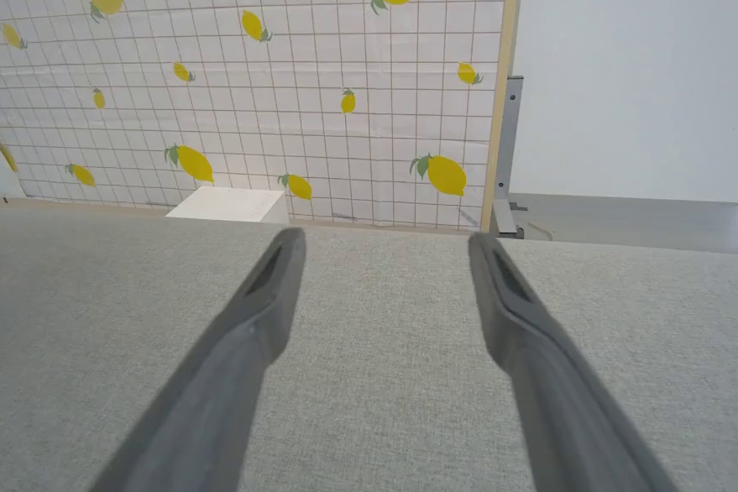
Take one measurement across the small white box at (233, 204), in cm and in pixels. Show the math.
Physical span ≈ 24.3 cm
Endpoints: (183, 201), (286, 208)
Apparent span = √((286 − 183)² + (208 − 201)²) = 103 px
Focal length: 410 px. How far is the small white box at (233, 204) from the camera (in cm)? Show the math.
Depth = focal length × physical span / apparent span = 410 × 24.3 / 103 = 96.7 cm
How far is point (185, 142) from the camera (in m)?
0.972
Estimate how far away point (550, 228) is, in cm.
103.7
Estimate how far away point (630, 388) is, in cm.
23.0
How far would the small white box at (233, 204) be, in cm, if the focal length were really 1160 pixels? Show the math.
Depth = focal length × physical span / apparent span = 1160 × 24.3 / 103 = 273.7 cm
